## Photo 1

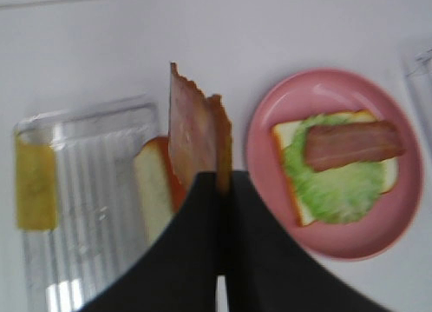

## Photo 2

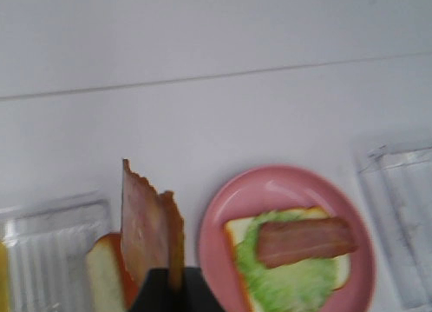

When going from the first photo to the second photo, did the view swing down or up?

up

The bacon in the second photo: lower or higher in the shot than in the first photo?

lower

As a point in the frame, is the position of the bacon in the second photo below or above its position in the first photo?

below

